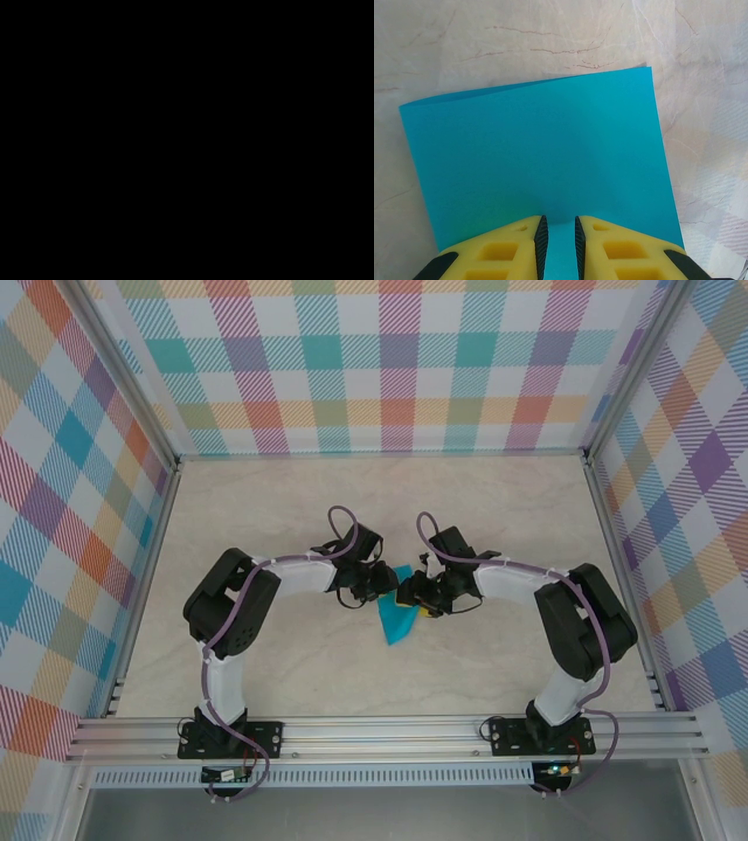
In the wrist view, how should the gripper be shifted to sit in line with the paper at (544, 158)? I need it in centimetres. Reply in plain English.
In the wrist camera view, aligning the jaws with the paper at (544, 158) takes a move of 0.5 centimetres to the left and 3.2 centimetres up.
